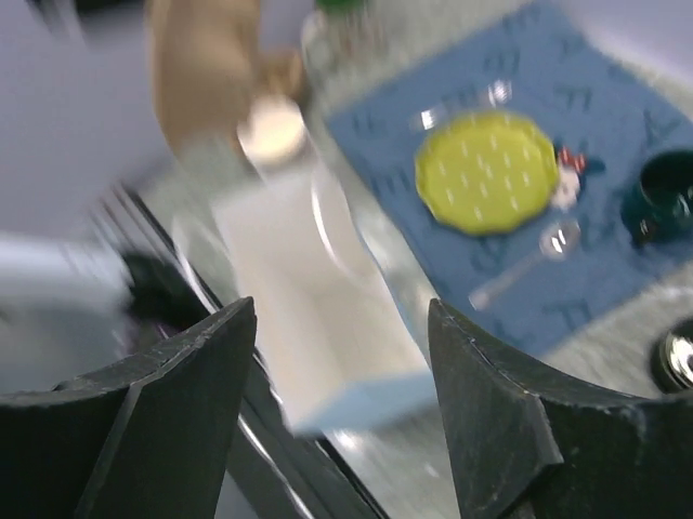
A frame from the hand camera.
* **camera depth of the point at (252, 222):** 38.8 cm
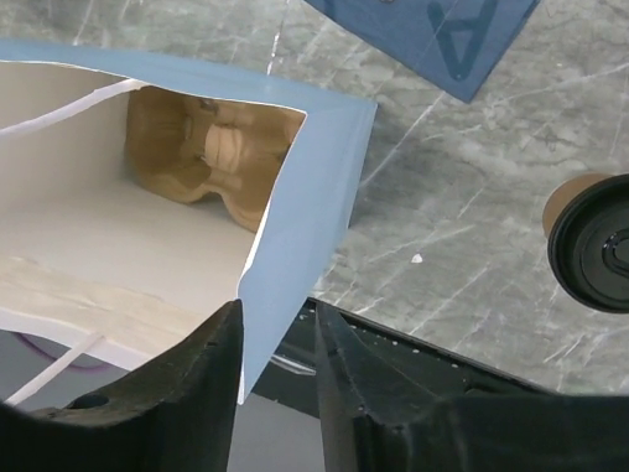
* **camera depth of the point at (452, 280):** 43.1 cm
